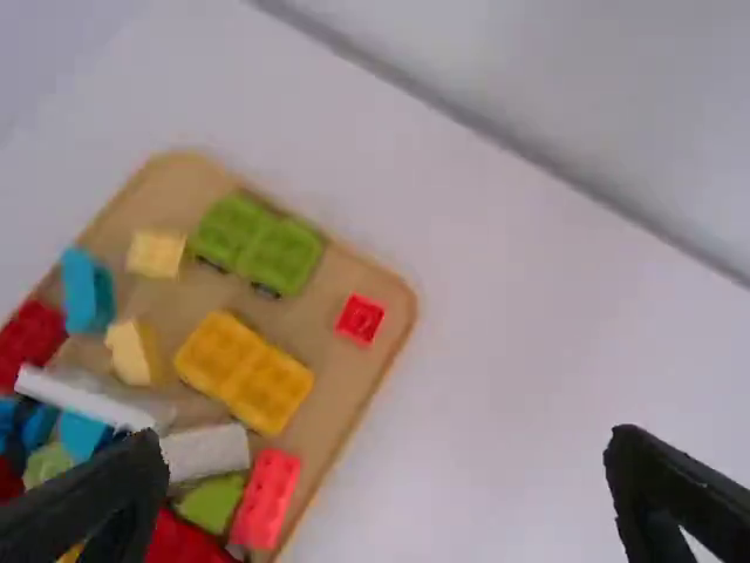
With pixel x growing to the right, is the x of the small red block near column 360, row 318 minus the x of the yellow wheeled block near column 244, row 373 positive or negative?
positive
If you scatter-plot the objects' pixel coordinates on matplotlib's default y-up axes without inverting them, which of the green wheeled block near column 258, row 244 or the yellow wheeled block near column 244, row 373 is plotted lower?
the green wheeled block
If you nudge a selection box from the yellow wheeled block near column 244, row 373 to the small red block near column 360, row 318 on this image using arrow keys, do you press left or right?
right
